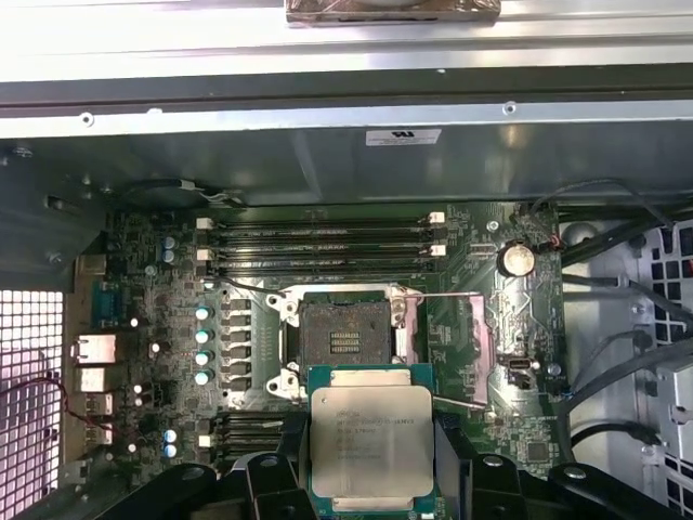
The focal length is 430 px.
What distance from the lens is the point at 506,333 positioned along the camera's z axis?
0.279 metres

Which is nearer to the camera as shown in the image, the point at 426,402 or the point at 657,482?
the point at 426,402

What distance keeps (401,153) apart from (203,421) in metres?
0.196

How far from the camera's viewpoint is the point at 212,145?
0.609ft

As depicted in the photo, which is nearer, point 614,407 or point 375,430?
point 375,430

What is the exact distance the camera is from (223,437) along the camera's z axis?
27.1cm

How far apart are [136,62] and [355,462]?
31.4 centimetres

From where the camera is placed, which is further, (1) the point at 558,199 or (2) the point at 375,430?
(1) the point at 558,199

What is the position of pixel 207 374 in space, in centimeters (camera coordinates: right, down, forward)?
(-8.8, 7.0, 27.6)

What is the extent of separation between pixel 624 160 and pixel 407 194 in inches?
4.62

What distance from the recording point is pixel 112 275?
0.933 ft

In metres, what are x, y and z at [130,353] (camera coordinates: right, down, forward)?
(-0.139, 0.058, 0.277)

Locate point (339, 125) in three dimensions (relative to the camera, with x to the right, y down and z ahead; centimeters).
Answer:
(-0.1, -4.5, 13.9)

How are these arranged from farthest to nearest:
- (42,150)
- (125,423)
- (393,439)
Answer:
(125,423), (42,150), (393,439)

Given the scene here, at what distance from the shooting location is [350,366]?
0.524 ft

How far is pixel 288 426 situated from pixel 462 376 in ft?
0.540

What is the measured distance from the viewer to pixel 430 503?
151 millimetres

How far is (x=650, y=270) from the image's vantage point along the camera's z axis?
11.28 inches

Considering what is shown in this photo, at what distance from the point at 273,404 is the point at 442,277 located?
0.451 feet

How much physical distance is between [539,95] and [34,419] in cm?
27.9

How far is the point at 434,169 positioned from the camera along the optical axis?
0.223m

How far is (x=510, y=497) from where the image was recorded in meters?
0.094

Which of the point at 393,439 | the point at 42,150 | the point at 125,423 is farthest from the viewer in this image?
the point at 125,423
